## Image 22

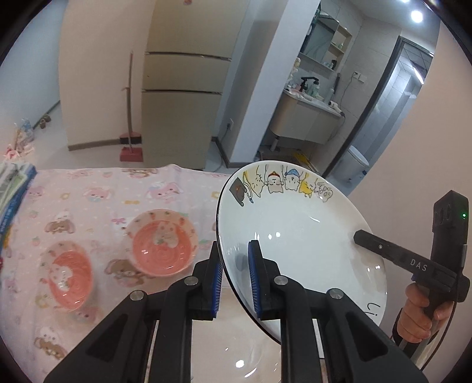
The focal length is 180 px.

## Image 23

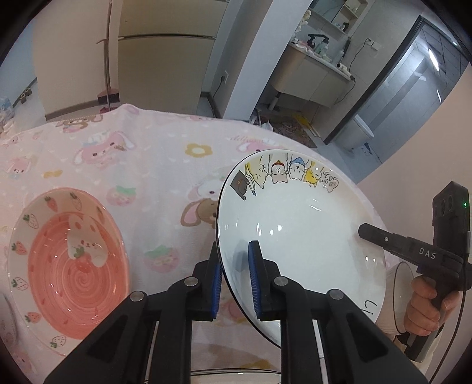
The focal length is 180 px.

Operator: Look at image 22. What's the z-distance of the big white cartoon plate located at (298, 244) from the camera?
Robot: The depth is 16.5 cm.
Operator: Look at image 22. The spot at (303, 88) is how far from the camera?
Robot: I'd say 157.2 cm.
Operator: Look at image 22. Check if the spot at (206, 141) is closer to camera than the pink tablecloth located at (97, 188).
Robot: no
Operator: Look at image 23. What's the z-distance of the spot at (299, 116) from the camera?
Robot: I'd say 198.6 cm.
